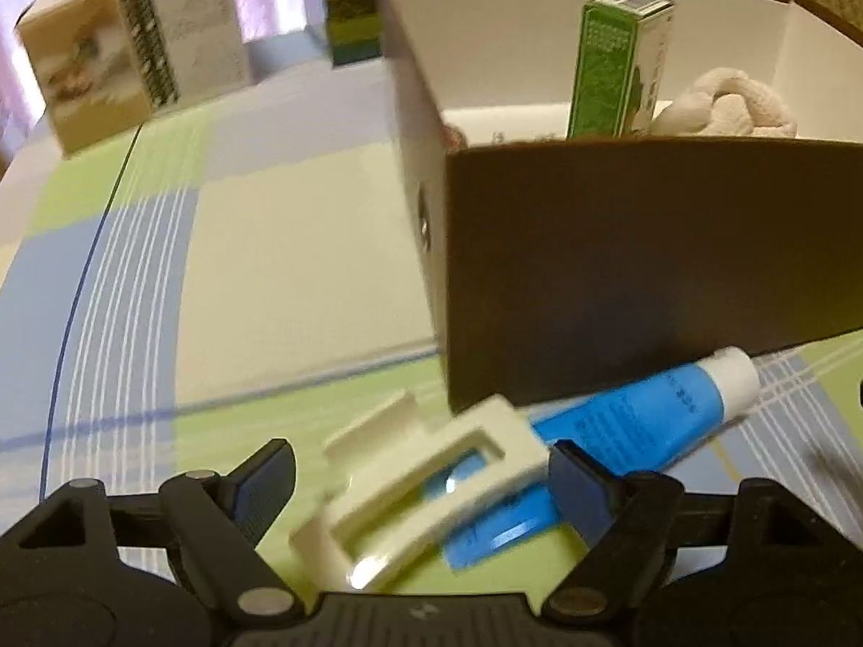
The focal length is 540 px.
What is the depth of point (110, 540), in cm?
6.9
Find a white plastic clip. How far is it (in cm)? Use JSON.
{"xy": [388, 450], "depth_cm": 16.4}
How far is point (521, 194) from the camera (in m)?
0.132
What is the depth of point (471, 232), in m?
0.140
